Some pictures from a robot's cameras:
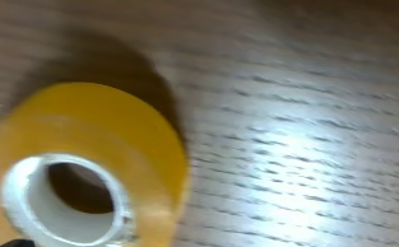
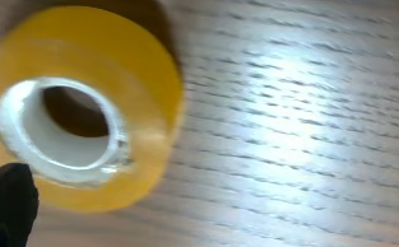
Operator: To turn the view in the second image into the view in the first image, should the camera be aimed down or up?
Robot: Up
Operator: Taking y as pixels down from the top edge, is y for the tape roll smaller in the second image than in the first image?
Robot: Yes
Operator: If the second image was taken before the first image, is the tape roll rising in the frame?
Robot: No
